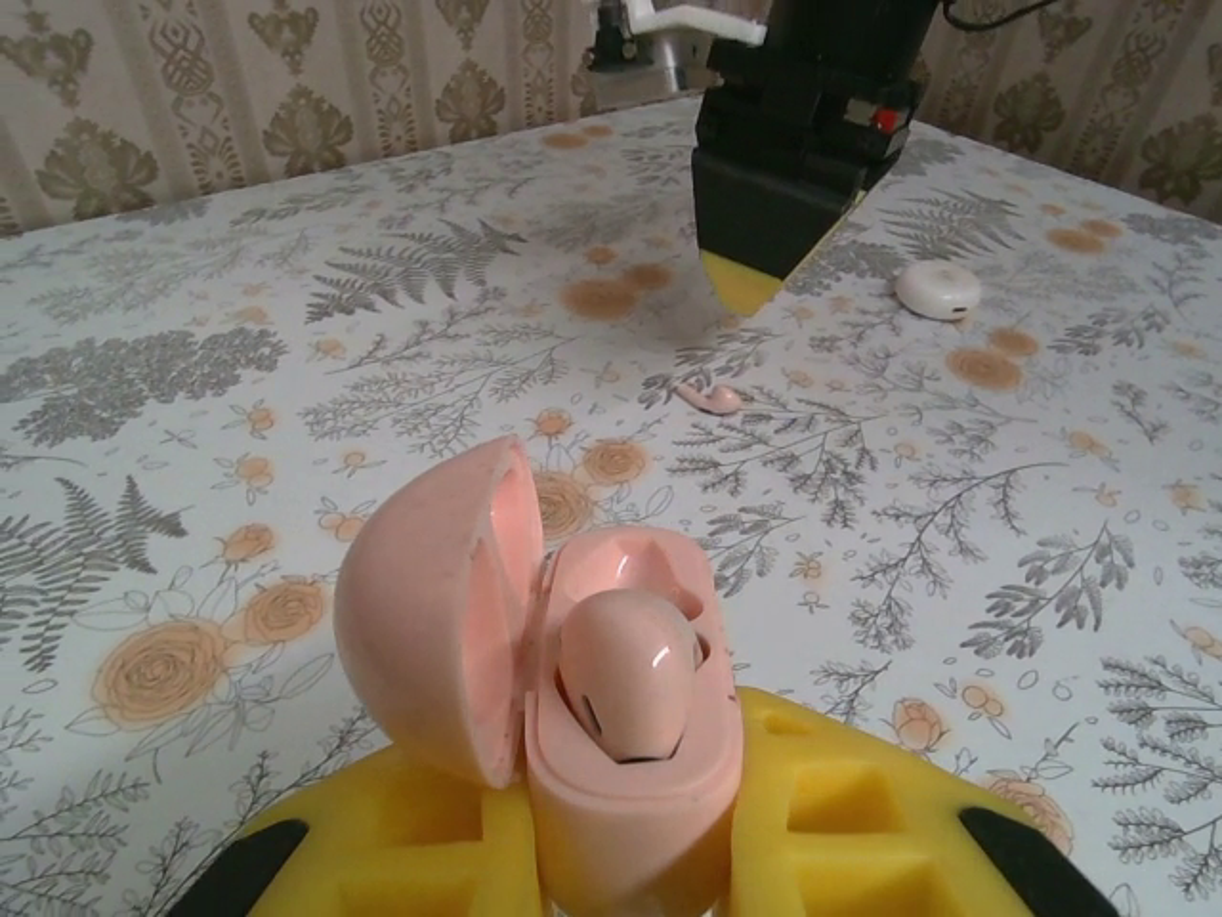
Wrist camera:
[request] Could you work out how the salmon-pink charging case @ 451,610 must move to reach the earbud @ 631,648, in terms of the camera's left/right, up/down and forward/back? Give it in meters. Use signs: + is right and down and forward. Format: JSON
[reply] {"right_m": 0.015, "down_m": 0.004, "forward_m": 0.003}
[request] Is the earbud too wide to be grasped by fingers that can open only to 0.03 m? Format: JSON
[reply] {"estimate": false}
